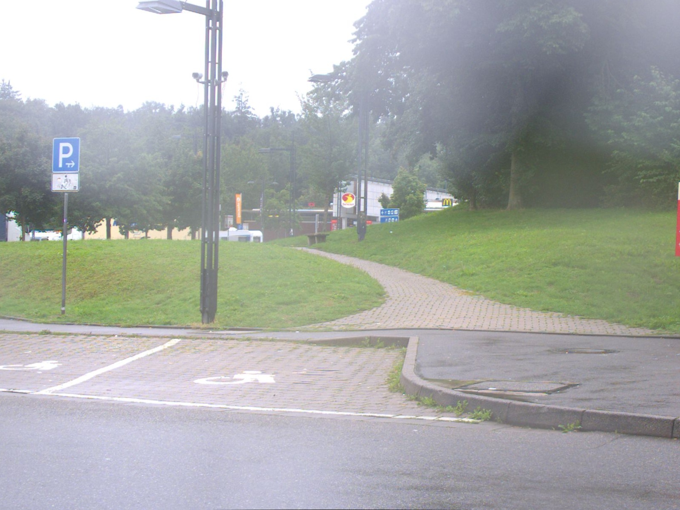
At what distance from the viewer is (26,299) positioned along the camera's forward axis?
28.5 m

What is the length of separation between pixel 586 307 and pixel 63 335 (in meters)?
8.19

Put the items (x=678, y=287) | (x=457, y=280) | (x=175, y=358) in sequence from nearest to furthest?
(x=175, y=358)
(x=678, y=287)
(x=457, y=280)

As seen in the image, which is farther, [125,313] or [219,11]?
[125,313]

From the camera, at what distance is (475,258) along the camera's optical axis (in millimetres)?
33672

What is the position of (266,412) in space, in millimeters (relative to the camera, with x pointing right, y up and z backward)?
(-656, -1404, -13046)

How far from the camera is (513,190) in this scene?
50.4 meters

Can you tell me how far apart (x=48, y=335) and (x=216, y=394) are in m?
8.06

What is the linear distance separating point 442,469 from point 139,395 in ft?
18.0

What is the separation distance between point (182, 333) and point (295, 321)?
2527mm

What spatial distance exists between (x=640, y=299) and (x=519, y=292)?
2.26 metres

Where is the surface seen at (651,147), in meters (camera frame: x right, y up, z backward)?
(8.75, 3.00, -40.93)

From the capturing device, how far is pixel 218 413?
13.0 metres

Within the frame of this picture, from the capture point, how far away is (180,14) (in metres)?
22.1

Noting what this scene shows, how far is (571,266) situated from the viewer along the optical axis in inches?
1142

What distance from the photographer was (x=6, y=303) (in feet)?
93.4

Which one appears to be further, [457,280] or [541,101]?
[541,101]

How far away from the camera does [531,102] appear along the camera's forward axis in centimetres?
4637

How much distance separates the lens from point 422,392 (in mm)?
13714

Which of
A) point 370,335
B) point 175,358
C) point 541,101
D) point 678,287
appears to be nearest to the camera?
point 175,358

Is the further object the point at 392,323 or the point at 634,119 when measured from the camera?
the point at 634,119

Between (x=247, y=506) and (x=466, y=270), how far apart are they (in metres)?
24.1

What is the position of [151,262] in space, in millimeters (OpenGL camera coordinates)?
(-3765, -144, -29149)
